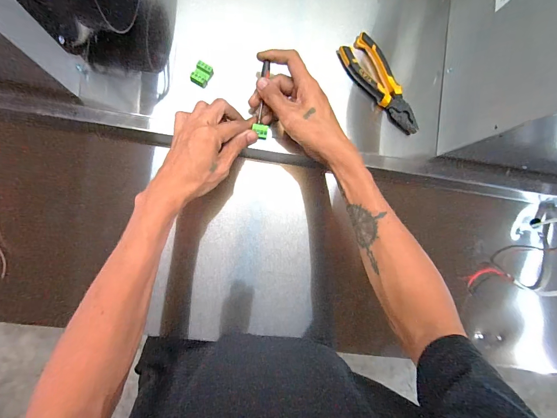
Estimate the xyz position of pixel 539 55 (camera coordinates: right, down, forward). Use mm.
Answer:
(268, -157, 314)

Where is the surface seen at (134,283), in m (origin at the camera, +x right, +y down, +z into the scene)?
(-0.150, 0.078, 0.312)

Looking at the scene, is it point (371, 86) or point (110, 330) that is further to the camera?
point (371, 86)

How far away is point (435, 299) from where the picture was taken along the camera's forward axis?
339 mm

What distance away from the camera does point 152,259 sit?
1.076 feet

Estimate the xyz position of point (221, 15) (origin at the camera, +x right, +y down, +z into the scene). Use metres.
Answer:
(-0.138, -0.471, 0.736)

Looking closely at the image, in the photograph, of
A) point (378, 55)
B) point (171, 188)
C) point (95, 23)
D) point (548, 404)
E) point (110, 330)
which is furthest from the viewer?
point (548, 404)

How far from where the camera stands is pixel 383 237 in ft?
1.18

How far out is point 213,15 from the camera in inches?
29.03

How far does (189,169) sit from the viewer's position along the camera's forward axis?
1.137 feet

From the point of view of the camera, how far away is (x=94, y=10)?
0.37 meters

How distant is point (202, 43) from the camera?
2.506ft

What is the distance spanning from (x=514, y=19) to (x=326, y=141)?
0.26m

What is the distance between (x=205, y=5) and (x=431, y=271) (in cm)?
75.7

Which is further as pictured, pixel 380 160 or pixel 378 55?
pixel 380 160

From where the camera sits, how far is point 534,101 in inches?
12.34

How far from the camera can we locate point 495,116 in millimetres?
362

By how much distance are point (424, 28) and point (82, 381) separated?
69.3 centimetres

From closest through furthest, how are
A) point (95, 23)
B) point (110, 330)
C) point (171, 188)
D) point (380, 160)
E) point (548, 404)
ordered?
point (110, 330)
point (171, 188)
point (95, 23)
point (380, 160)
point (548, 404)

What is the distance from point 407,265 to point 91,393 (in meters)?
0.34

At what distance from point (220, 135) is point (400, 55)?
456 millimetres

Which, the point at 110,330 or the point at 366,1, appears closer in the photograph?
the point at 110,330

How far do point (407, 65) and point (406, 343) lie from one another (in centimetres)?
48.8
